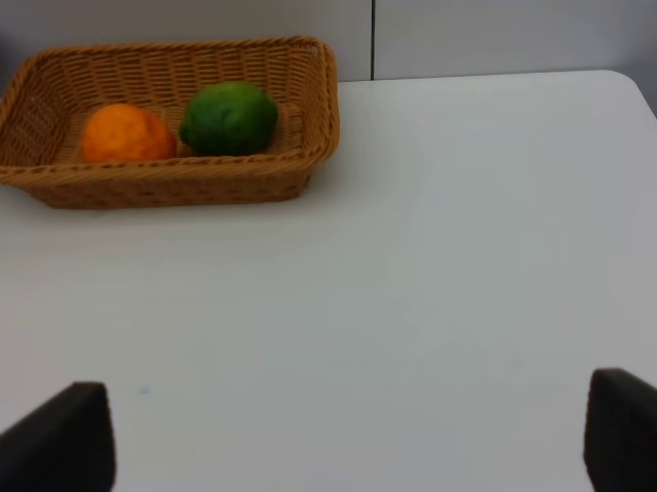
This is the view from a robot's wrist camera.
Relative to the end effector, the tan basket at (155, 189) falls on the left.
